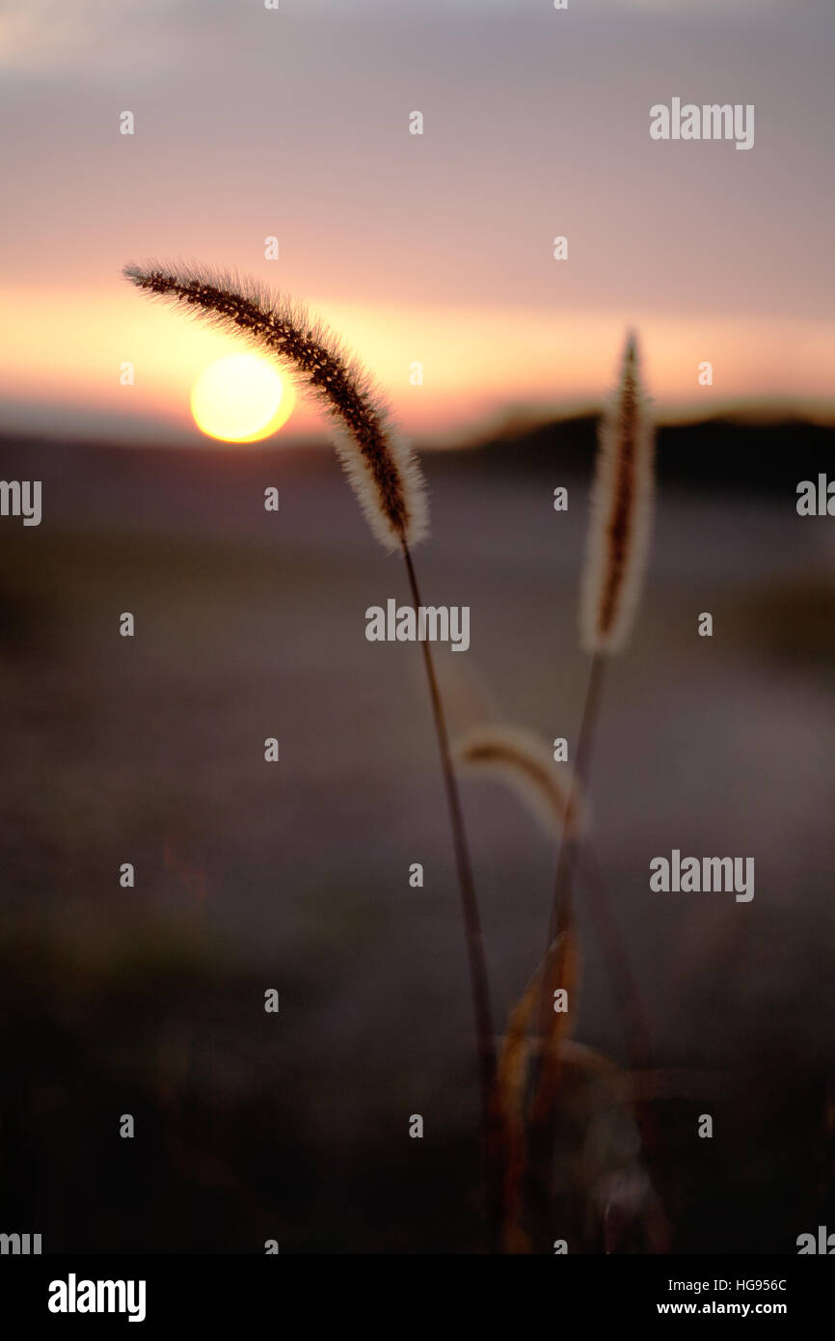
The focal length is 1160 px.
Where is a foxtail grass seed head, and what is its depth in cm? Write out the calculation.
Position in the image: (618, 514)
Edge pixels: (605, 650), (634, 337)
Apparent size = sqrt((634 - 605)^2 + (650 - 337)^2) = 314 px
Real size: about 7.8 cm
Depth = focal length * real size / apparent size = 1160 * 7.8 / 314 = 28.8 cm
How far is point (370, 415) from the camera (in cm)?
27.8
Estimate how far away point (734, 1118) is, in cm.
36.5
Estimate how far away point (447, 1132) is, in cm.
36.7
